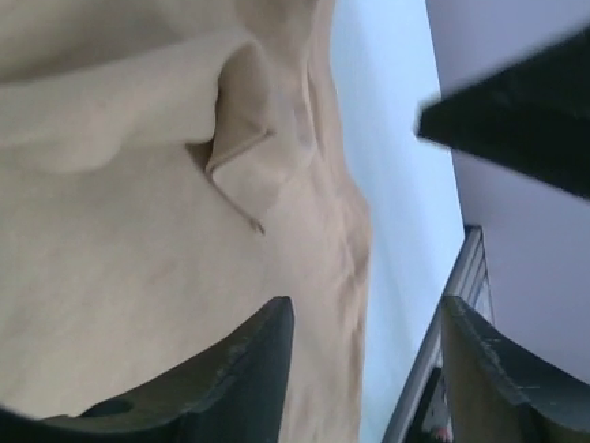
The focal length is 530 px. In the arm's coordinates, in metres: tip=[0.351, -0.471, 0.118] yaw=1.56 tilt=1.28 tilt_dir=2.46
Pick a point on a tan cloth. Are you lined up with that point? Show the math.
Tan cloth: at (90, 258)
Where the gripper would land if it went straight down: (113, 292)
Error right in the image ≈ -0.008 m
Error up in the image ≈ 0.013 m
Image right, in the arm's axes = (cos(yaw), sin(yaw)) = (cos(1.56), sin(1.56)) = (0.011, 1.000)
Image up, in the arm's axes = (-sin(yaw), cos(yaw)) = (-1.000, 0.011)
Move = error right × image right + error up × image up = -0.008 × (0.011, 1.000) + 0.013 × (-1.000, 0.011) = (-0.013, -0.008) m
New position = tip + move = (0.351, -0.471) + (-0.013, -0.008) = (0.338, -0.479) m
Length of the move = √((-0.013)² + (-0.008)²) = 0.015 m
Lined up (within 0.02 m)? 0.015 < 0.02, so yes
